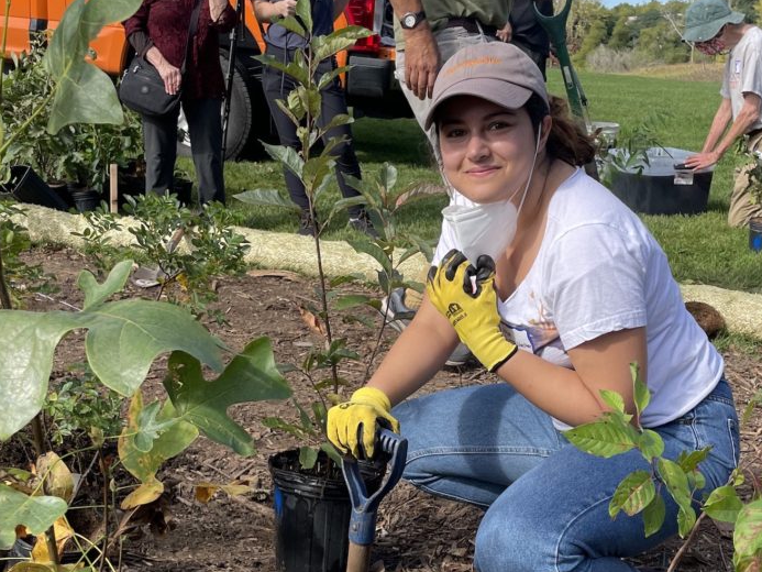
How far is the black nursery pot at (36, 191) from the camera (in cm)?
572.9
